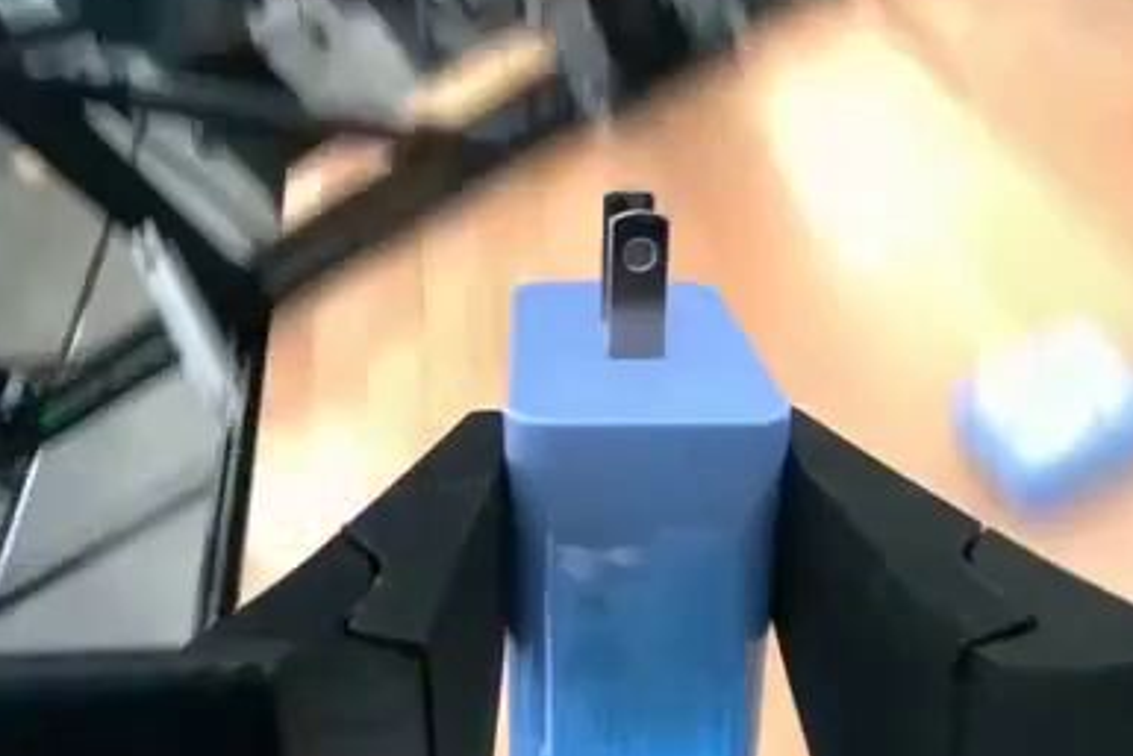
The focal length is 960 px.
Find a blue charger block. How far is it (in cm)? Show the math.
Pixel: (1057, 404)
Endpoints: (1022, 342), (1096, 490)
Size in pixels = sqrt((1096 - 1022)^2 + (490 - 342)^2) = 165 px
Physical size: about 5.6 cm
Distance from the camera = focal length * physical size / size in pixels = 960 * 5.6 / 165 = 32.6 cm
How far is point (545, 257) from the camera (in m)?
0.592
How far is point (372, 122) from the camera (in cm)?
65.9
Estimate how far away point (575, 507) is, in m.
0.090
